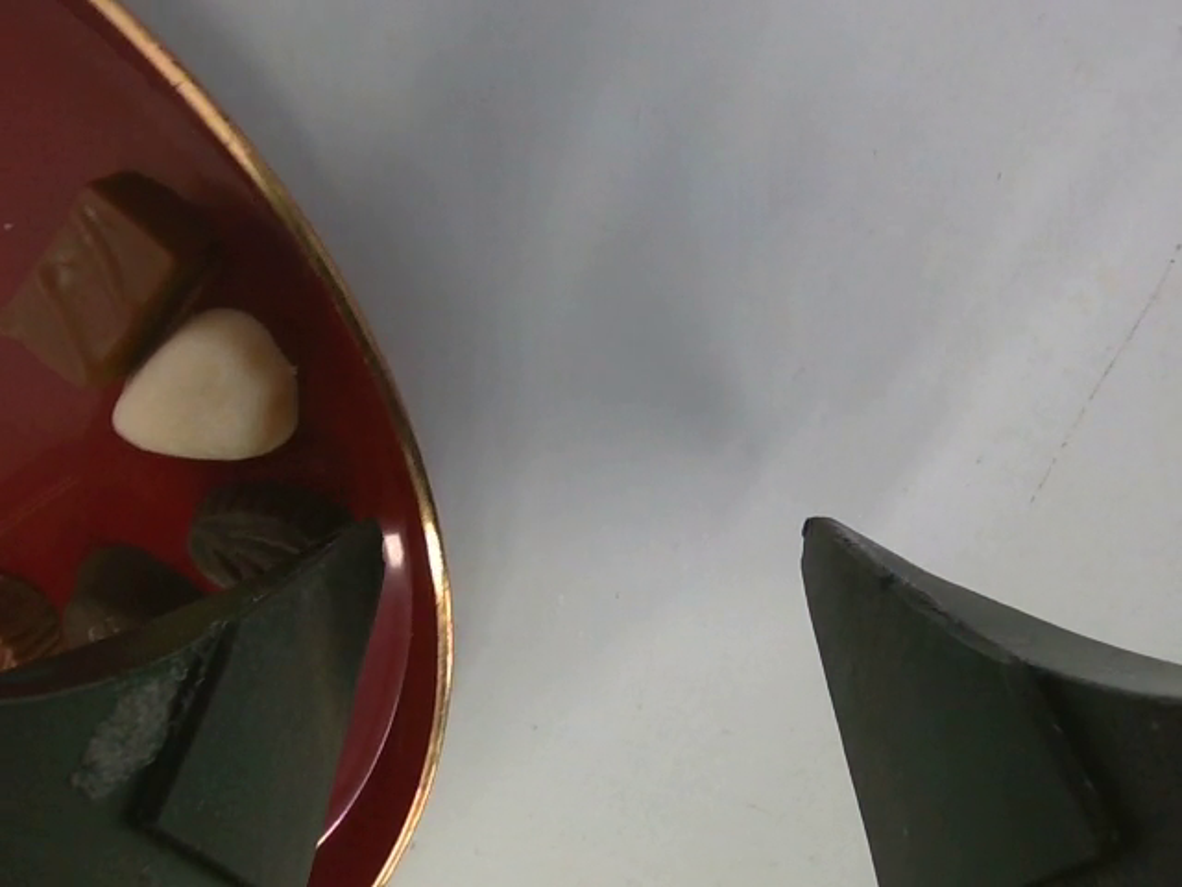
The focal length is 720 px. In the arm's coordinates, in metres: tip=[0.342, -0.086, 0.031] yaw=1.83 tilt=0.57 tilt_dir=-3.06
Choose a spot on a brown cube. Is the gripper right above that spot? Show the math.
Brown cube: pixel (102, 278)
Spot straight below the gripper: (579, 498)
Gap right in the image ≈ -0.086 m
Gap up in the image ≈ 0.053 m
Image right, in the arm's axes = (cos(yaw), sin(yaw)) = (cos(1.83), sin(1.83)) = (-0.256, 0.967)
Image up, in the arm's axes = (-sin(yaw), cos(yaw)) = (-0.967, -0.256)
Move = gap right × image right + gap up × image up = -0.086 × (-0.256, 0.967) + 0.053 × (-0.967, -0.256) = (-0.029, -0.097) m
Target = tip + move = (0.342, -0.086) + (-0.029, -0.097) = (0.313, -0.183) m
Distance to move = √((-0.029)² + (-0.097)²) = 0.101 m
Lined up (within 0.02 m)? 0.101 ≥ 0.02, so no
